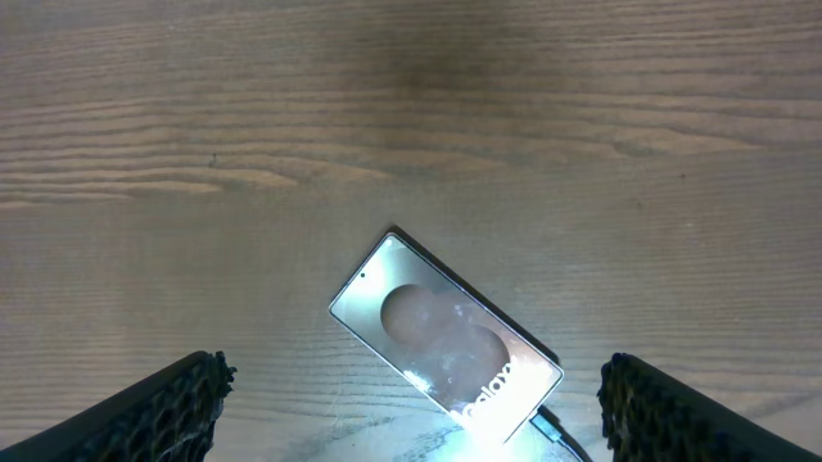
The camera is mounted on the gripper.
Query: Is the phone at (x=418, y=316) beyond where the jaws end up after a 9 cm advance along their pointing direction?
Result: yes
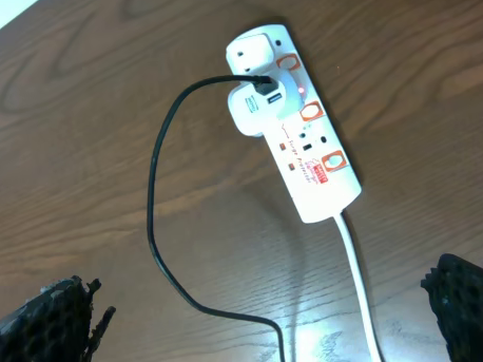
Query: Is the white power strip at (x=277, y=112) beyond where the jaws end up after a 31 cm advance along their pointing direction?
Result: no
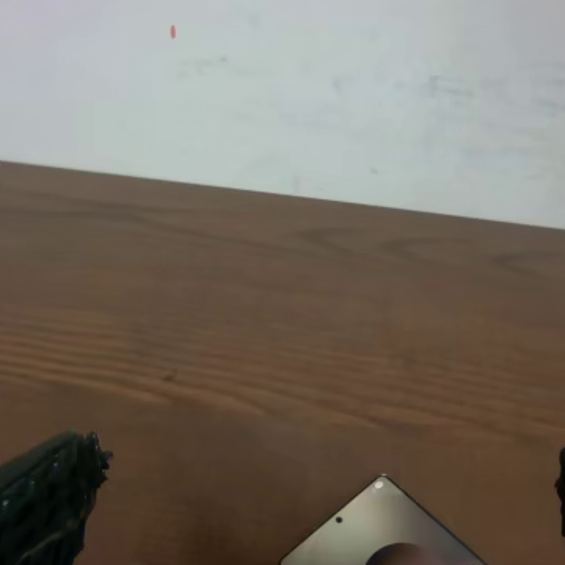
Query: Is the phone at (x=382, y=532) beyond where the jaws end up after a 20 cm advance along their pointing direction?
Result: no
